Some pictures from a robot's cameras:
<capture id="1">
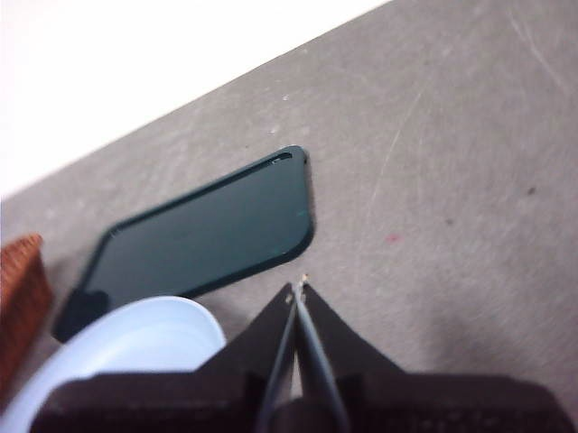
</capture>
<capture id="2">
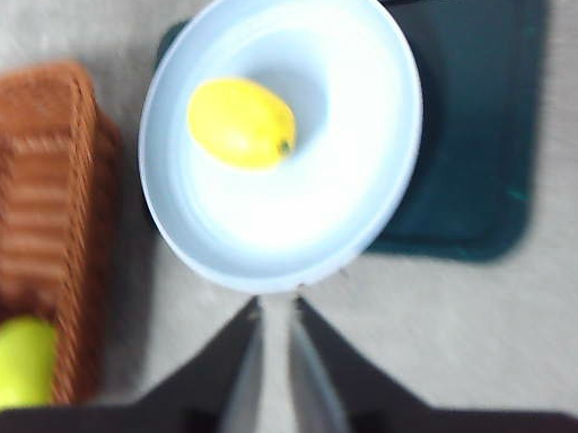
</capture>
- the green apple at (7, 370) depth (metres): 0.334
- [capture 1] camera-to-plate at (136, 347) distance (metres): 0.308
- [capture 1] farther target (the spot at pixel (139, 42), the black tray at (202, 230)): spot at pixel (139, 42)
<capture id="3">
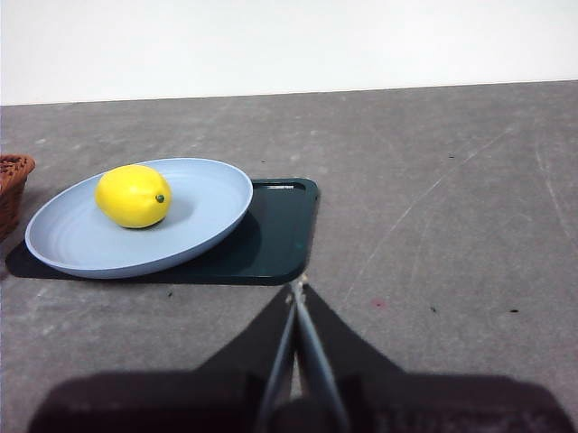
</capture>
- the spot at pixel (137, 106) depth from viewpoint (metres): 0.736
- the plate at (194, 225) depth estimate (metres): 0.376
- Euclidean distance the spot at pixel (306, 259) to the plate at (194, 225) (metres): 0.113
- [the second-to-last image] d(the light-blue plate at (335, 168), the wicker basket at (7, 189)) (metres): 0.316
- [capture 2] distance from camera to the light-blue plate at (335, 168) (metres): 0.309
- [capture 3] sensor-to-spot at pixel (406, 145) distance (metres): 0.514
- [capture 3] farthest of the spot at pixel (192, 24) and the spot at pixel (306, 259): spot at pixel (192, 24)
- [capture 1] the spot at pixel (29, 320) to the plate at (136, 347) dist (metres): 0.152
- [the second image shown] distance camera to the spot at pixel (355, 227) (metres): 0.290
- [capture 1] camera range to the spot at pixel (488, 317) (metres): 0.212
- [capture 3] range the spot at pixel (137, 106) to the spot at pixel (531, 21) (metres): 0.672
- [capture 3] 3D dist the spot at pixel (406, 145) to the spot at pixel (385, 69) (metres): 0.251
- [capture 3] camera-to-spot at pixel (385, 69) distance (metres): 0.703
